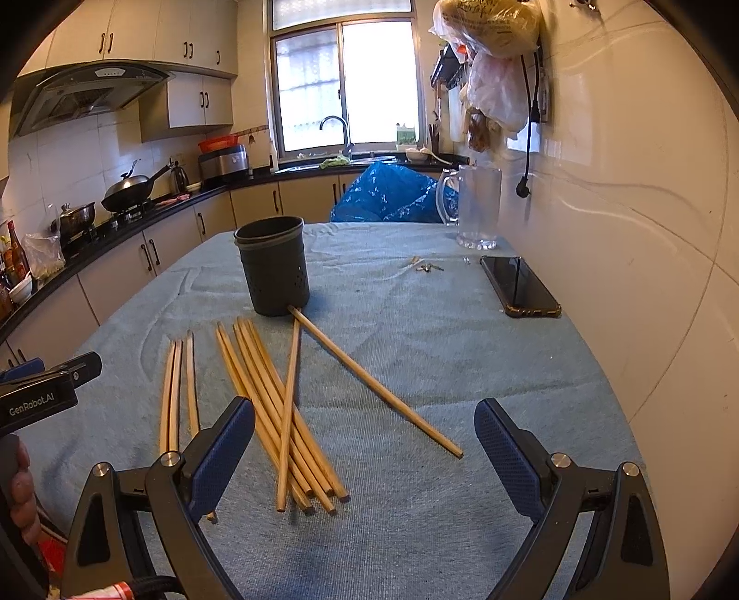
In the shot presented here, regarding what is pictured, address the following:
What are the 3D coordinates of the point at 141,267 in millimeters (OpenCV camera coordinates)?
(-973, -227, 939)

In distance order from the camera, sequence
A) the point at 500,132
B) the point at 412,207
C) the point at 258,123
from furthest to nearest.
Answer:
the point at 258,123, the point at 500,132, the point at 412,207

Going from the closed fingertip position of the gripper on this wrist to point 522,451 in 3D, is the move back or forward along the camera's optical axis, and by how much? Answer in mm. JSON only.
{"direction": "back", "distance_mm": 59}

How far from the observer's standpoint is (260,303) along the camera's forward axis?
12.53 inches

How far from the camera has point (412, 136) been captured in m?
1.705

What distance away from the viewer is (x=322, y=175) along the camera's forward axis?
4.674ft

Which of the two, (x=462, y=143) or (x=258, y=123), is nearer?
(x=462, y=143)

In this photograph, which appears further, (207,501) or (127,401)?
(127,401)

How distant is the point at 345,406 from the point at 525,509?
0.169 meters

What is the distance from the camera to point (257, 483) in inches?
6.23

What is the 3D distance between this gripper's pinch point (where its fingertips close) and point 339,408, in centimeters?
9.4

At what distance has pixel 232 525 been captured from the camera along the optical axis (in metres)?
0.130

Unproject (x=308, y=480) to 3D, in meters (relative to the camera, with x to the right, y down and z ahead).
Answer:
(-0.036, 0.103, 0.158)

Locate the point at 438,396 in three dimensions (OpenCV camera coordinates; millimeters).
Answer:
(60, 63, 218)

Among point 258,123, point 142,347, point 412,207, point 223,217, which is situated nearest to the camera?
point 142,347

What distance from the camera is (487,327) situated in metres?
0.289

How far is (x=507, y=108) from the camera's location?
0.504m

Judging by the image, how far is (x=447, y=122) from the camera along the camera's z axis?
1458 mm

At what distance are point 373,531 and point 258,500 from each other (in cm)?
7.6

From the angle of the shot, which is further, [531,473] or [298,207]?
[298,207]

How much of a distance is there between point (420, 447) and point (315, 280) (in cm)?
28.3

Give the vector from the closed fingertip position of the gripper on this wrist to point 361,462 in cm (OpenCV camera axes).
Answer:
(-0.3, 6.0, 4.4)

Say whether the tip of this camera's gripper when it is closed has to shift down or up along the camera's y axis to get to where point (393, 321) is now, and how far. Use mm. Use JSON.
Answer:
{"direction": "up", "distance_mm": 33}

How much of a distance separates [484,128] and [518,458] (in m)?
1.157

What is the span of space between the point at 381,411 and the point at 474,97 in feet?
2.593

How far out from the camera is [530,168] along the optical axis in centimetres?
56.3

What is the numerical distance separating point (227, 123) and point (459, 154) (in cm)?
174.4
